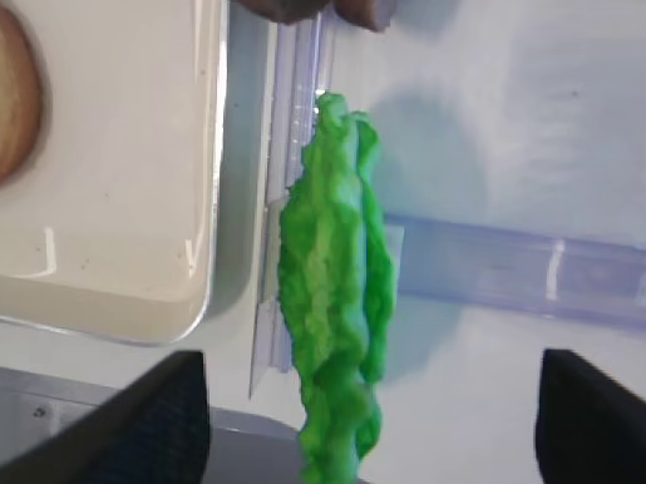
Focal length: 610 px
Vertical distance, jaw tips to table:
0.136 m
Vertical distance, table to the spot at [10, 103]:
0.015 m
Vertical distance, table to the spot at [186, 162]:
0.000 m
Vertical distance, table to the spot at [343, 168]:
0.111 m
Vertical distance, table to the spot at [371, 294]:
0.099 m
